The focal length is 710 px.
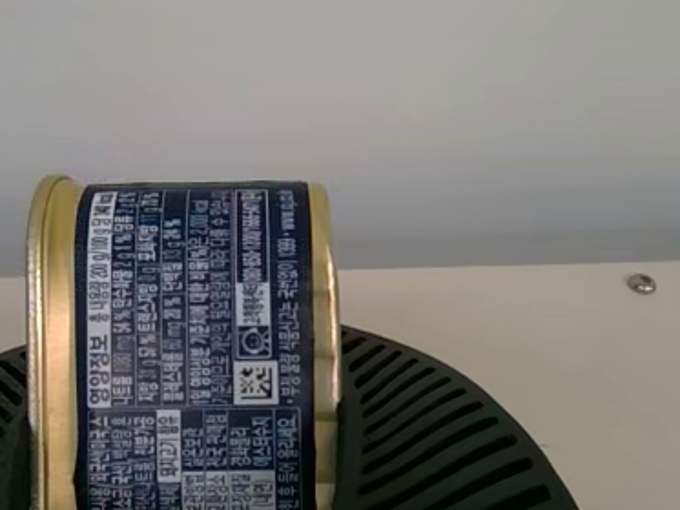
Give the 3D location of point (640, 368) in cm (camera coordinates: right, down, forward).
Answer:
(13.4, 5.2, 33.4)

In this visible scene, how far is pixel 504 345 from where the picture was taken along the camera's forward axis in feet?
1.10

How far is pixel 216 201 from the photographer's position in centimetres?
10.5

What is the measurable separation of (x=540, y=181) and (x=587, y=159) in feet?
0.09

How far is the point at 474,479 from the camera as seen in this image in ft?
0.29

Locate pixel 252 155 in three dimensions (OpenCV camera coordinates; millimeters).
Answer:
(-47, -53, 381)

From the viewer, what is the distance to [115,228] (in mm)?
101

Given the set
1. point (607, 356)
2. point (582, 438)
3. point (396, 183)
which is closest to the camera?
point (582, 438)

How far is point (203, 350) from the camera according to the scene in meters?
0.10

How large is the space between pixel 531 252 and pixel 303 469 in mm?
362

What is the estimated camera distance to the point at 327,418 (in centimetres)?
10.1

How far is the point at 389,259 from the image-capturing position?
42.0 centimetres

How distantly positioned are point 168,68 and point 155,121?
0.03 meters

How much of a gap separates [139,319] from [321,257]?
2.8 centimetres

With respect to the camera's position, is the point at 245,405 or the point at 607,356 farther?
the point at 607,356

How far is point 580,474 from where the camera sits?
290 mm

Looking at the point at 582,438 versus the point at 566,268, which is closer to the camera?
the point at 582,438
